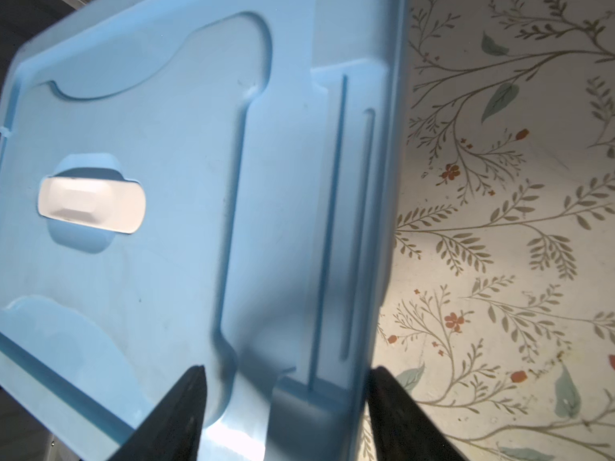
Range to pixel (436, 228)?
1: 359 mm
2: 237 mm
Answer: 2
Pixel (544, 117) — depth?
1: 105 mm
2: 210 mm
Answer: 2
Please estimate how far pixel (8, 422) lies from pixel (520, 332).
1: 881 mm
2: 1812 mm
3: 428 mm
Answer: 1
Need the farther of pixel (303, 447) and pixel (596, 326) from the camera.
1: pixel (303, 447)
2: pixel (596, 326)
Answer: 2
